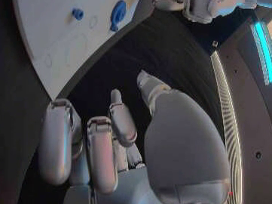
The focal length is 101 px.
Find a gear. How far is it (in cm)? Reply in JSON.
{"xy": [117, 13], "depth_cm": 22.8}
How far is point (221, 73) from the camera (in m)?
2.019
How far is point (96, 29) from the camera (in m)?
0.200
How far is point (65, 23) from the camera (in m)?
0.107
